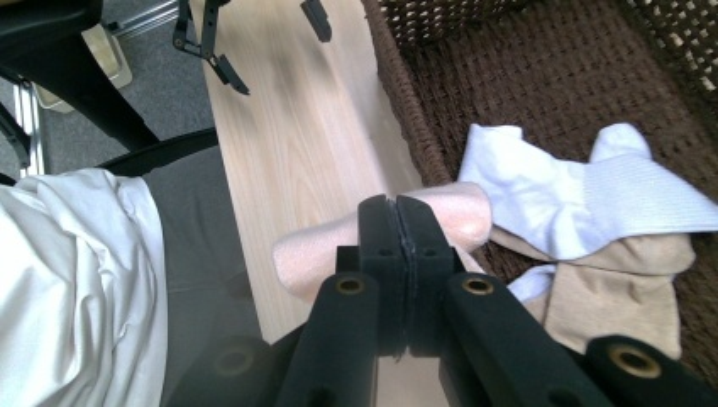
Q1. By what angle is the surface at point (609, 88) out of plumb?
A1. approx. 89°

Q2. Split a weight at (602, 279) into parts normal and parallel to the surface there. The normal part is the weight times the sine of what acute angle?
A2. approx. 77°

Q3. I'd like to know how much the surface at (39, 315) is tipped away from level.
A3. approx. 41°

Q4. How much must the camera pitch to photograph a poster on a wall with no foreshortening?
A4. approx. 72°

